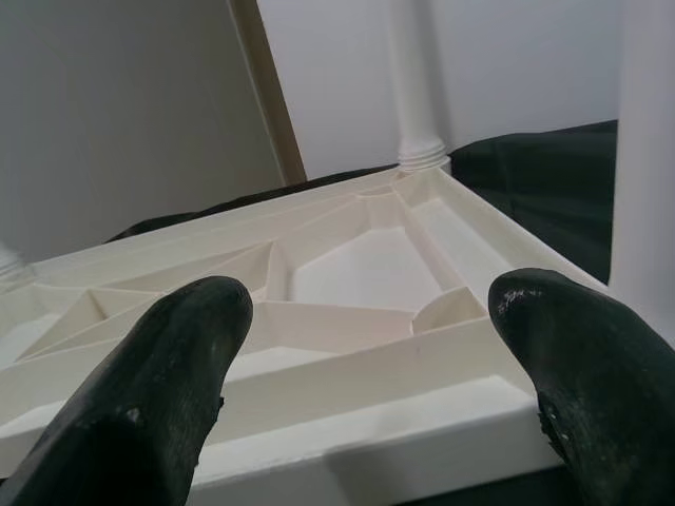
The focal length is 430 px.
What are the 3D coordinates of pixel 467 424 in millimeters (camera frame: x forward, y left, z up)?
(134, -42, -56)

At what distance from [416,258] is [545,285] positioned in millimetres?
208

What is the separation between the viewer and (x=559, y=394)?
7.7 cm

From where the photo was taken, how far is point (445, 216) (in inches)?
12.92

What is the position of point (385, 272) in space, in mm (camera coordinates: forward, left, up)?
(291, -34, -17)

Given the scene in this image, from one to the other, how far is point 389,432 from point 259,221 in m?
0.257

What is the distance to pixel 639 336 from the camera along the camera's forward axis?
6.6 cm

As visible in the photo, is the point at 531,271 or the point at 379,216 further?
the point at 379,216

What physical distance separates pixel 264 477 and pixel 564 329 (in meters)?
0.107

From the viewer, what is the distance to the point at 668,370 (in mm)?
60

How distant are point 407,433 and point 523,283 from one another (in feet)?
0.251

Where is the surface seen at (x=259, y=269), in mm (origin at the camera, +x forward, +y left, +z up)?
(333, 59, -17)

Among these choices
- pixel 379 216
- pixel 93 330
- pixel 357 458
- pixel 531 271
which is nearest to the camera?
pixel 531 271

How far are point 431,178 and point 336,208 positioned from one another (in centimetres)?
8.2

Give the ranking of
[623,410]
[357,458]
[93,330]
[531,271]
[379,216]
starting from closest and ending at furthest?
[623,410] < [531,271] < [357,458] < [93,330] < [379,216]

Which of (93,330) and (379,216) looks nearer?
(93,330)

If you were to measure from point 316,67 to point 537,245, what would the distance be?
0.374 metres

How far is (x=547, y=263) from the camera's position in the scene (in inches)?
7.27

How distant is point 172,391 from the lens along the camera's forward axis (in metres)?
0.066

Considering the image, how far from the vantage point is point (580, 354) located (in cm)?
7.2

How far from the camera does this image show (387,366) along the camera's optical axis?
0.159 meters

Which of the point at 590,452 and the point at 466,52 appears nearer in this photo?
the point at 590,452

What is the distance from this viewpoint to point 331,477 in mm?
140
